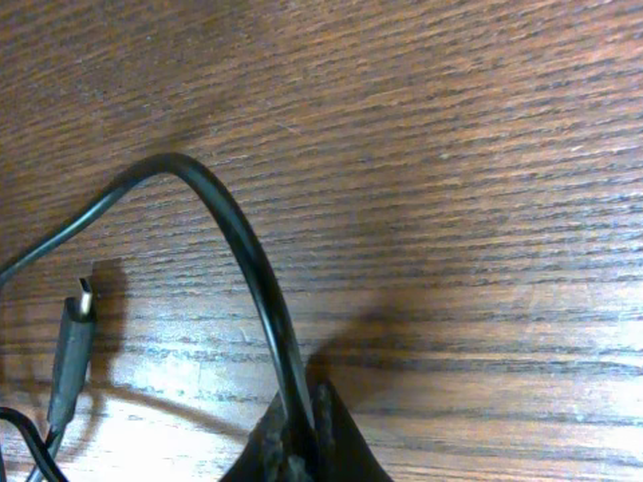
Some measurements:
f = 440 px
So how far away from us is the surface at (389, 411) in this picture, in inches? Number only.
3.7
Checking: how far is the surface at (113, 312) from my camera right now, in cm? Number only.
11.1
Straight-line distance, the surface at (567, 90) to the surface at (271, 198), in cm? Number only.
5.5
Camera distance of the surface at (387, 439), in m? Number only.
0.096
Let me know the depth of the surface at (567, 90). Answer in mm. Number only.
68
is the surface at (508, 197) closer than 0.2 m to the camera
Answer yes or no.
yes
